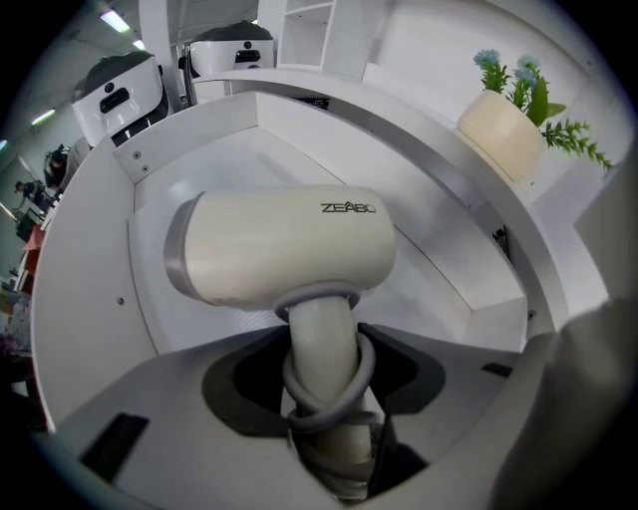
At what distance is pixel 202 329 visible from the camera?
0.306 ft

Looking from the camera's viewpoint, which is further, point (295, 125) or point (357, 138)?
point (295, 125)

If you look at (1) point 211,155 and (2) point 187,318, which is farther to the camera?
(1) point 211,155

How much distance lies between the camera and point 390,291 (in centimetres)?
14.4

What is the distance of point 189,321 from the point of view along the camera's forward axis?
0.311ft

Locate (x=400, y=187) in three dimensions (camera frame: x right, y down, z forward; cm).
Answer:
(8.9, -7.5, 15.2)

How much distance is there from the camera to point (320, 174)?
7.87 inches

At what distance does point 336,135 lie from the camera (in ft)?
0.548

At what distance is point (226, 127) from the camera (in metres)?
0.220

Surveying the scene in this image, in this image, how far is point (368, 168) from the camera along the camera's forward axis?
16.6 cm

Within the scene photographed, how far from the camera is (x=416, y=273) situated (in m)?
0.159

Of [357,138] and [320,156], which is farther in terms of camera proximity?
[320,156]

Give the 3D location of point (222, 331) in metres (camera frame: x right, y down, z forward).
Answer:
(-0.075, 0.060, 0.096)

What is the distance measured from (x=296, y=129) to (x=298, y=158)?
0.054 metres

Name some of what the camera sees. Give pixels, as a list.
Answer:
- handle (324, 369)
- drawer floor (177, 319)

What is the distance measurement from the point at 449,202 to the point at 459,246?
0.052m

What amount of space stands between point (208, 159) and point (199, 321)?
0.799ft

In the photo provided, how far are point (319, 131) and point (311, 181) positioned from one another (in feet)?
0.257
